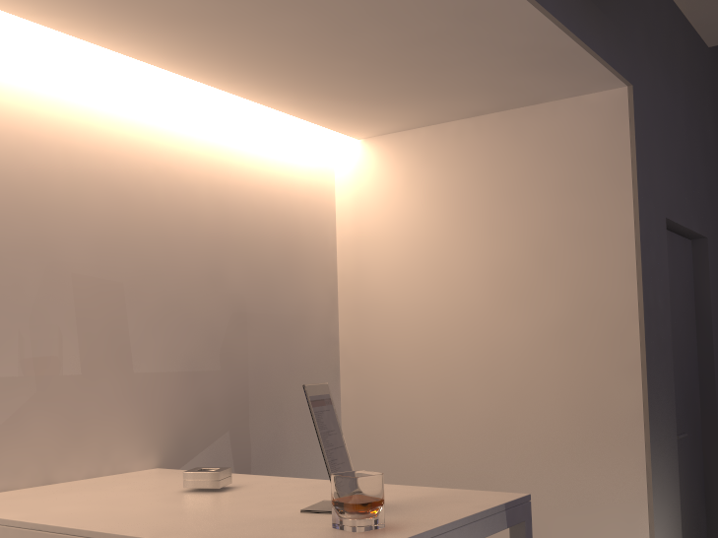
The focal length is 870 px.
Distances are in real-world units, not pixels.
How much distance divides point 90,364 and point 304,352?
4.32ft

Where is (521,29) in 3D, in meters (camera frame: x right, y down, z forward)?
(0.55, -0.82, 3.07)

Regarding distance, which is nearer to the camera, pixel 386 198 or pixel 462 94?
pixel 462 94

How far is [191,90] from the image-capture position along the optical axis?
3.65 metres

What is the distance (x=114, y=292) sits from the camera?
126 inches

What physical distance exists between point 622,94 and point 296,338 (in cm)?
179

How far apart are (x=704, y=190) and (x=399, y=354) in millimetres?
1956

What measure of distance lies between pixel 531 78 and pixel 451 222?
2.67 ft

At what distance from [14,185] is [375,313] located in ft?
6.50

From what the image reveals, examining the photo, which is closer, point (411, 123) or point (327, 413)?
point (327, 413)

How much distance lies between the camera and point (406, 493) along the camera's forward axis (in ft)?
8.38

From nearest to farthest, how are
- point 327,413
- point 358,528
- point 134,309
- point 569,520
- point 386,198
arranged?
point 358,528 → point 327,413 → point 134,309 → point 569,520 → point 386,198

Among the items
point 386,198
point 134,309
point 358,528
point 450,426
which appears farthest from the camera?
point 386,198

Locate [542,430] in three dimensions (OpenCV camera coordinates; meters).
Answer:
(0.80, 0.70, 3.83)

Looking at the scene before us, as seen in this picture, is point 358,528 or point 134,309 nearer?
point 358,528

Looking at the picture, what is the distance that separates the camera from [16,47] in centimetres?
292

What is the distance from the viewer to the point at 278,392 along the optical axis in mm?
3974

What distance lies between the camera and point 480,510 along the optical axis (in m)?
2.23

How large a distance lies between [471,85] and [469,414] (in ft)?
4.81

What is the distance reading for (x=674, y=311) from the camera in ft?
14.5

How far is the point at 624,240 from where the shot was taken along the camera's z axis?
12.2 ft

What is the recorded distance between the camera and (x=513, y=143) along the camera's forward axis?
4.01m

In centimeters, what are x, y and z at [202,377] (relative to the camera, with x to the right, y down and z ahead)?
(-65, 45, 356)
